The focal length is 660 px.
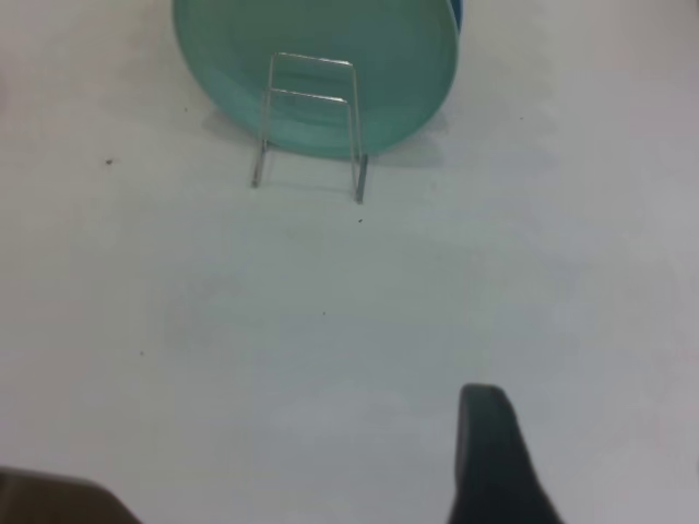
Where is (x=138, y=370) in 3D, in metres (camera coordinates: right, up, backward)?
(-0.138, -0.069, -0.449)

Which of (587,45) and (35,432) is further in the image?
(587,45)

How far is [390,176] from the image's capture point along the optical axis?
1.789 feet

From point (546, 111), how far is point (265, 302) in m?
0.307

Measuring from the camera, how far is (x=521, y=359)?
18.34 inches

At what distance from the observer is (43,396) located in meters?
0.437

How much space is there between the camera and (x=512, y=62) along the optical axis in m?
0.620

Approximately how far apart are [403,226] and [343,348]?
0.115m

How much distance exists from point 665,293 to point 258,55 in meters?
0.354

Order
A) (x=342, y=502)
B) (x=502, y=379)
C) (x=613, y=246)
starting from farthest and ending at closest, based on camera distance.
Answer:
(x=613, y=246) → (x=502, y=379) → (x=342, y=502)

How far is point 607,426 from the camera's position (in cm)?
44.4

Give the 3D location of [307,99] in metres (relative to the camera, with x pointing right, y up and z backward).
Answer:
(-0.029, 0.134, -0.529)

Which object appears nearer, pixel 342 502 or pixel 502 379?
pixel 342 502

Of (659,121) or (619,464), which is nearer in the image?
(619,464)

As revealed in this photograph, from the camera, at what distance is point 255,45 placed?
0.502m

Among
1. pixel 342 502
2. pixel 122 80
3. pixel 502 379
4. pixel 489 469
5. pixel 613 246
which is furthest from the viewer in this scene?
pixel 122 80

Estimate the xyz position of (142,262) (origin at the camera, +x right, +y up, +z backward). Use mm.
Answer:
(-148, 4, -493)

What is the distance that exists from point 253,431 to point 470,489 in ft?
1.171

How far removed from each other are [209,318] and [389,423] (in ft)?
0.478

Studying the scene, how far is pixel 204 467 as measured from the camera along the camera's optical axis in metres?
0.419

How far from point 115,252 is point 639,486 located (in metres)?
0.393

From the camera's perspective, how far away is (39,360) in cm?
45.0

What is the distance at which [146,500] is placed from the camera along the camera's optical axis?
0.407m
